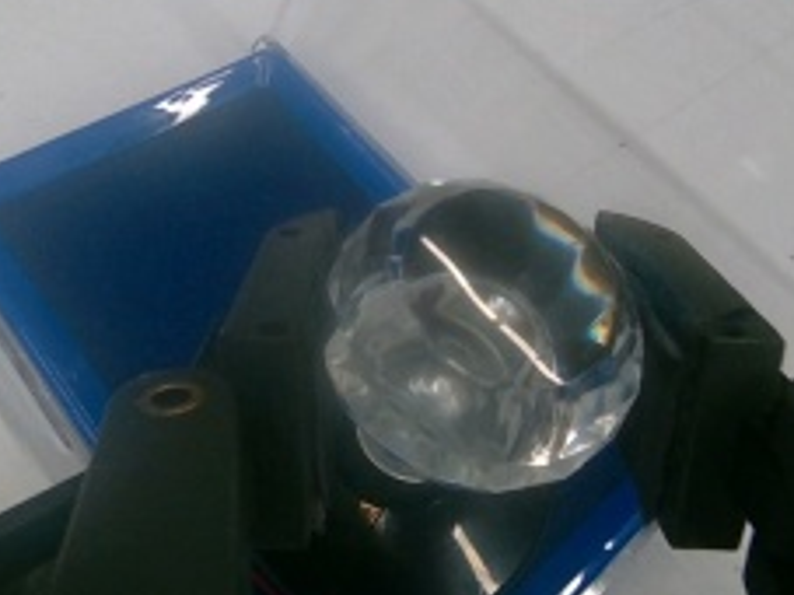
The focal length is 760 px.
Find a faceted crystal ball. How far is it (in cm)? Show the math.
Location: (484, 344)
Opposite edges: (334, 336), (638, 336)
Size in pixels = 638 - 334 = 304 px
Real size ≈ 3.3 cm
Distance from the camera = focal length · real size / size in pixels = 760 · 3.3 / 304 = 8.2 cm
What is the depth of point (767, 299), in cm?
19.0
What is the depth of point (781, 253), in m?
0.20
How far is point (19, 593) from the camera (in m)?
0.06
